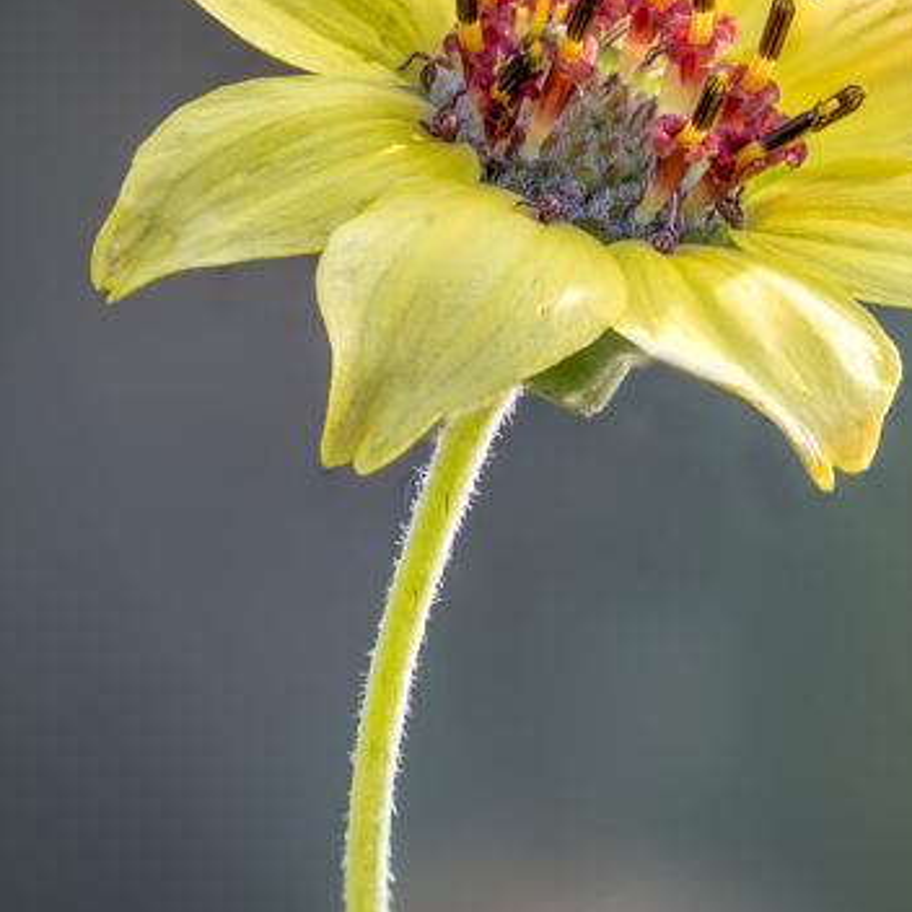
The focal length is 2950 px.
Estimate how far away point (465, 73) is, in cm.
9.7
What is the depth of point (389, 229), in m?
0.085
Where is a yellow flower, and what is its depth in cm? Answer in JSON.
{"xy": [604, 112], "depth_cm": 9.8}
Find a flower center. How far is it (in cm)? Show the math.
Position in the image: (617, 79)
Opposite edges: (457, 16), (804, 151)
Size in pixels = √((804 − 457)² + (151 − 16)²) = 372 px
True size ≈ 1.2 cm
Depth = focal length × true size ÷ size in pixels = 2950 × 1.2 ÷ 372 = 9.5 cm
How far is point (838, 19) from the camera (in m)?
0.103
